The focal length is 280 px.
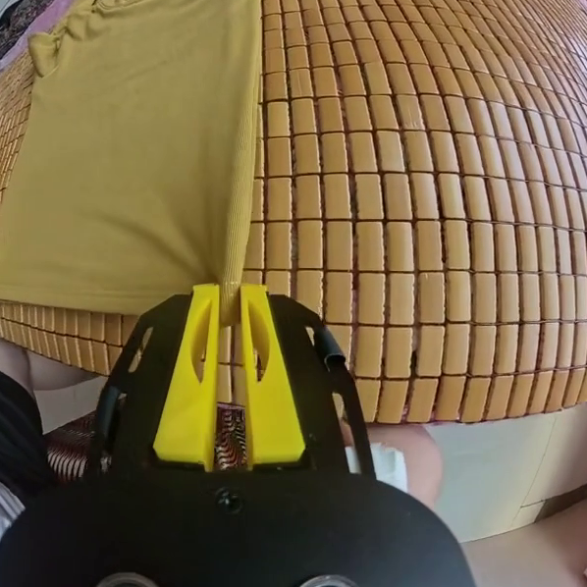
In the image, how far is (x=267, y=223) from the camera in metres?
0.207

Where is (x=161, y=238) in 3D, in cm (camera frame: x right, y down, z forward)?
(-10.6, -4.6, 20.4)

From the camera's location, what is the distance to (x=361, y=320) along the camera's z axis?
196 mm

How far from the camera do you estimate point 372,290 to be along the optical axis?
7.71 inches

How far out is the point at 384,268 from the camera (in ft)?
0.641

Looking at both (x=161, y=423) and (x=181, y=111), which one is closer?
(x=161, y=423)

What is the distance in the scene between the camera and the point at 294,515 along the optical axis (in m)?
0.044

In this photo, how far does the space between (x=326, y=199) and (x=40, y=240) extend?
1.035 feet

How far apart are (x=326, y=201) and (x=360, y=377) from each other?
13.0cm

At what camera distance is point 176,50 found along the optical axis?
0.699ft

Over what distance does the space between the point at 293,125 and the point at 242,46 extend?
0.349ft

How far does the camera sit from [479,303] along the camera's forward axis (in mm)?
185

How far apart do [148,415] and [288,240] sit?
0.165 m

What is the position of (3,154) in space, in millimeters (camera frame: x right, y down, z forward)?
(-520, -264, 276)

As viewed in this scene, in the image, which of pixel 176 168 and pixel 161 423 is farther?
pixel 176 168

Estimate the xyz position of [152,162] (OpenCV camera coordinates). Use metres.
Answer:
(-0.122, -0.120, 0.209)

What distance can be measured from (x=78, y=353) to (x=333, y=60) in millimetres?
395

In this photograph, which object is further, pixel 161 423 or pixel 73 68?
pixel 73 68

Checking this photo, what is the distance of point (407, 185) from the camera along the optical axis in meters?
0.193

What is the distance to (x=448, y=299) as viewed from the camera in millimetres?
190

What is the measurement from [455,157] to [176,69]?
0.909 feet
